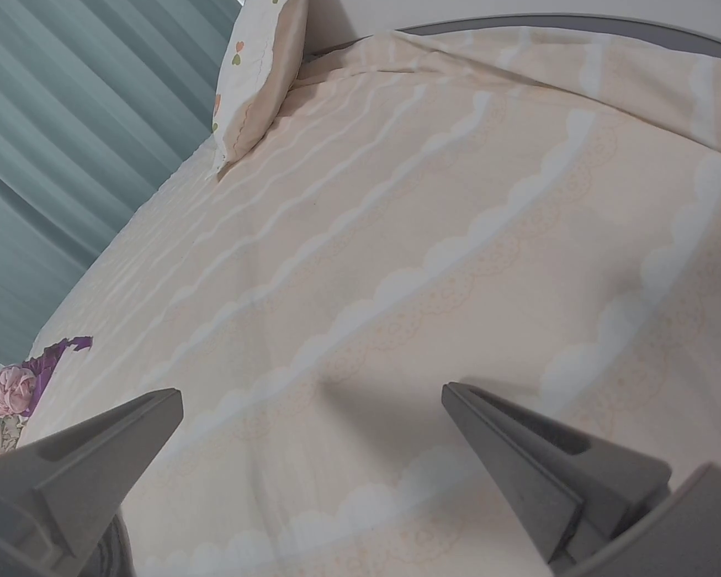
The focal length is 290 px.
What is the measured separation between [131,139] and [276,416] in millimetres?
1536

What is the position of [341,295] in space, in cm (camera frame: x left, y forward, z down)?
(1.0, 15.8, 0.4)

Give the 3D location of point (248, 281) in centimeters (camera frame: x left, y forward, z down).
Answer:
(8.6, 21.0, -0.4)

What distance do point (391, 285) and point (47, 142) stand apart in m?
1.756

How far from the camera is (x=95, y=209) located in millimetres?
1072

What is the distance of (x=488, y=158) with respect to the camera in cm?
15.6

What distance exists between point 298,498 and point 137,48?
1.590 metres

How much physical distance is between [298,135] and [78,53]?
141.2cm

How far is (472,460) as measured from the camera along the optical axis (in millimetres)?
90

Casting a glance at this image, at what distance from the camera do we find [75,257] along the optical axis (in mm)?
1125

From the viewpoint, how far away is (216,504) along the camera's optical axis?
0.384ft

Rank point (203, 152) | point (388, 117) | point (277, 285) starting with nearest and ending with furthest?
point (277, 285) → point (388, 117) → point (203, 152)

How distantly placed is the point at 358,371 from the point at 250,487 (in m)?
0.076

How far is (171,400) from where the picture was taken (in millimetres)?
77

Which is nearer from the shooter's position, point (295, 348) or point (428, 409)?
point (428, 409)

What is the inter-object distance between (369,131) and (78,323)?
76.9 cm

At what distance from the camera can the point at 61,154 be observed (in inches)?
32.31

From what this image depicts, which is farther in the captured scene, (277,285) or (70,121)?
(70,121)

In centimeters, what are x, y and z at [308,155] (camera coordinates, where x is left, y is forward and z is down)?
(5.3, 28.4, -14.2)

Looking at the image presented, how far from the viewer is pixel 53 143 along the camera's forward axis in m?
0.768

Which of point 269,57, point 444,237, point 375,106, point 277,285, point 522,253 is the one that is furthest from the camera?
point 269,57

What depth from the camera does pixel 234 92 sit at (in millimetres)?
373

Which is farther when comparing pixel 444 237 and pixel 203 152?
pixel 203 152
